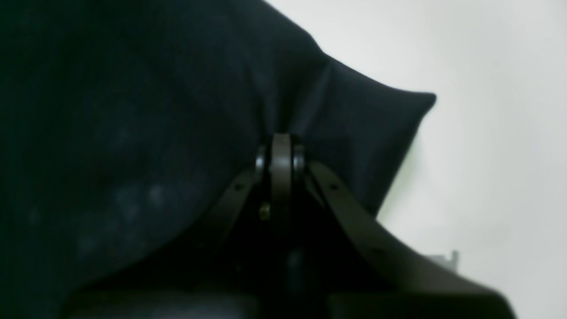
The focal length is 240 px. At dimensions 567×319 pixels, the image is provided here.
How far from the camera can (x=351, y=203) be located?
0.076m

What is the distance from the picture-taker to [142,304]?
0.114 feet

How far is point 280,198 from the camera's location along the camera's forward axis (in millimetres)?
93

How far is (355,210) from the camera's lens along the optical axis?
0.073 metres

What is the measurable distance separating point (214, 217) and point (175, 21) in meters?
0.159

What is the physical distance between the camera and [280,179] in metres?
0.092

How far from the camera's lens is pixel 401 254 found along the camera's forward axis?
0.055m

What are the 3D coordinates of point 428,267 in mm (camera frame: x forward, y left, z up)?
(51, -31, -23)

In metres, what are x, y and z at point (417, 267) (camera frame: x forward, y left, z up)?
(0.051, -0.028, -0.023)

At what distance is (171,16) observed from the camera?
0.550 ft

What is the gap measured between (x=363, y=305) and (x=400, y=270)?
2.0 cm

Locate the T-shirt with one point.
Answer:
[177,111]

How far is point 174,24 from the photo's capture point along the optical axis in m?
0.167
